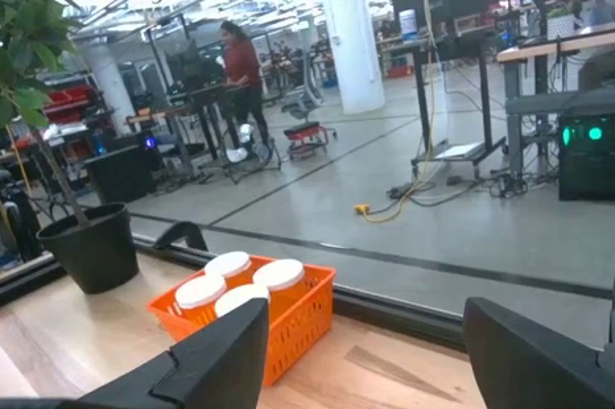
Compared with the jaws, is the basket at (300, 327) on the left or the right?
Aligning the TCP with the basket at (300, 327) requires a shift to the left.
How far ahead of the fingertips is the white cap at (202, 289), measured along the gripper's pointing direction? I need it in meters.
In the gripper's forward direction, the gap from the tips to the white cap at (202, 289) measures 0.246 m.
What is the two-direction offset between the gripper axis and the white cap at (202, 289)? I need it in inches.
To center the white cap at (202, 289) on the tool axis, the gripper moves 4.8 in to the left and 4.7 in down.
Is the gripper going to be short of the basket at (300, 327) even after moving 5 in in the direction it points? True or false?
true
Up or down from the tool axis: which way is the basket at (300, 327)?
In gripper coordinates, pointing straight at the basket at (300, 327) requires the gripper to move down.
